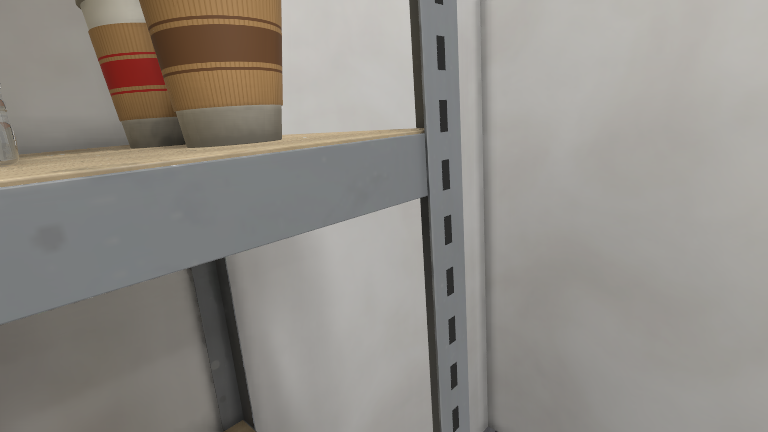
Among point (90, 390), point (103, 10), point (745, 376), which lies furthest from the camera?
point (745, 376)

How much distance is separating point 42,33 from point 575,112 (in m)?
0.986

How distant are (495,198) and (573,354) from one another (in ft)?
1.555

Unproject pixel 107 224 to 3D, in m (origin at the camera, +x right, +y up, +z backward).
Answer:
(-0.093, -0.003, -0.138)

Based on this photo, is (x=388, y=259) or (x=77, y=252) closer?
(x=77, y=252)

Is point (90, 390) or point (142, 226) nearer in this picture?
point (142, 226)

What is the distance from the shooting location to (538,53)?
1003mm

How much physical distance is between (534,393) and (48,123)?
1297mm

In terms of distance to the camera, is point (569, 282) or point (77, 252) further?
point (569, 282)

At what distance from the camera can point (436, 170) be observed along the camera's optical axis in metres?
0.264

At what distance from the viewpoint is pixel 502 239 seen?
1.186 meters

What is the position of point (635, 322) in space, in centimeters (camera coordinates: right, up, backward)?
(60.6, -25.7, -98.5)

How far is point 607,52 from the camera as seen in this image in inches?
35.49

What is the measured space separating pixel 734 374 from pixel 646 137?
0.538 m

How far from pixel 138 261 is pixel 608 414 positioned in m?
1.266

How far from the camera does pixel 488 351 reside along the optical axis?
1.311 m

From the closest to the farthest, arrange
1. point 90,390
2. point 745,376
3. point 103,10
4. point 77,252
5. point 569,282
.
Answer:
point 77,252 → point 103,10 → point 90,390 → point 745,376 → point 569,282

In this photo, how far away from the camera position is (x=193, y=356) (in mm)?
625

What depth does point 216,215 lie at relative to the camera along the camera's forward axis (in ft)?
0.540

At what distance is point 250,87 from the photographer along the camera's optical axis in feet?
0.789

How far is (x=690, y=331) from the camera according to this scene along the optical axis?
2.985 feet

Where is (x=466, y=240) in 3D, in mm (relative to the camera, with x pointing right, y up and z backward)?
(233, -69, -1156)

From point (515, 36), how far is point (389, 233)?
0.598 meters
